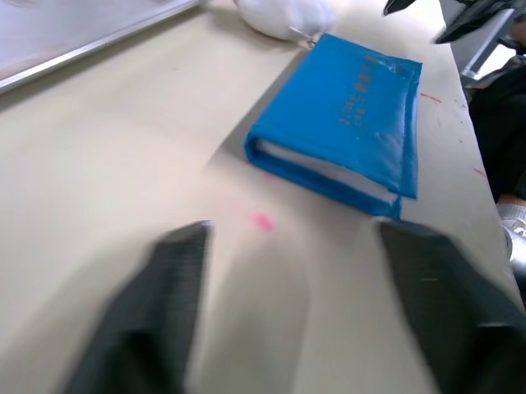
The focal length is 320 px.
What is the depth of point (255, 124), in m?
0.154
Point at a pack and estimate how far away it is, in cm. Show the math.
Position in the image: (345, 114)
Endpoints: (280, 90), (416, 148)
Apparent size = sqrt((416 - 280)^2 + (148 - 90)^2) = 148 px
Physical size ≈ 8.0 cm
Distance from the camera = focal length * physical size / apparent size = 320 * 8.0 / 148 = 17.3 cm
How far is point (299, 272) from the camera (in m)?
0.123
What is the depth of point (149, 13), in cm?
24.0
